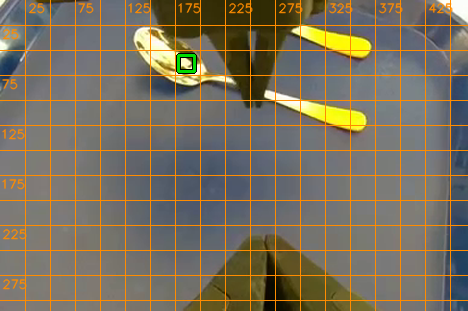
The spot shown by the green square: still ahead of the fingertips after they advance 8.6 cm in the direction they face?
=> yep
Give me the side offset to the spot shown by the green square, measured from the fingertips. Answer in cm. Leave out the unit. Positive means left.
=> 3.8
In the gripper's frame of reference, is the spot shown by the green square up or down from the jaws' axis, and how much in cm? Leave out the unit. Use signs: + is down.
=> -4.2
